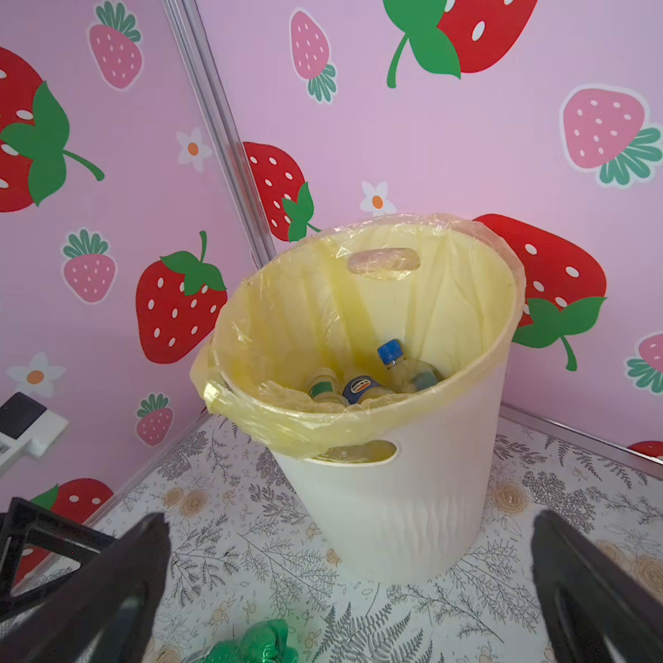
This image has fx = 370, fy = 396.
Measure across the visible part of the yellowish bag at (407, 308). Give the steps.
Real size ≈ 26.6 cm
Edges: (203, 399), (518, 259)
Apparent size = sqrt((518 - 203)^2 + (399 - 259)^2) = 345 px
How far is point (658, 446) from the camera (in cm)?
47.2
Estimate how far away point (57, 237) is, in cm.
49.9
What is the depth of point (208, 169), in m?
0.642
